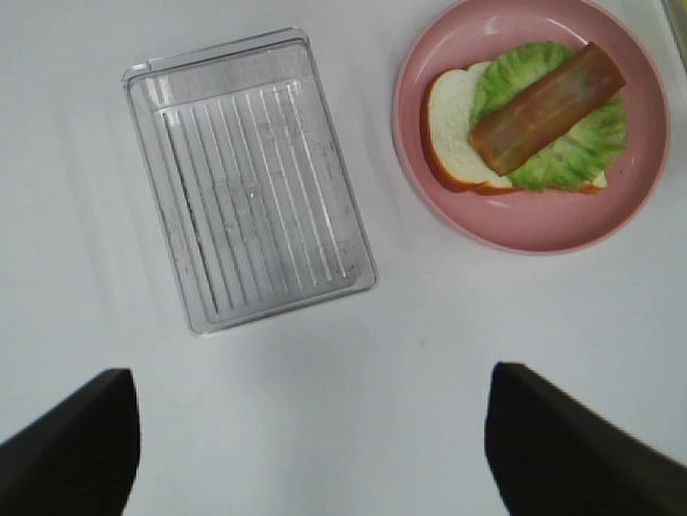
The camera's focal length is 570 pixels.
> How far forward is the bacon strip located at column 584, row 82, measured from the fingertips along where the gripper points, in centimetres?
34.3 cm
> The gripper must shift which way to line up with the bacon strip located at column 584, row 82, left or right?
right
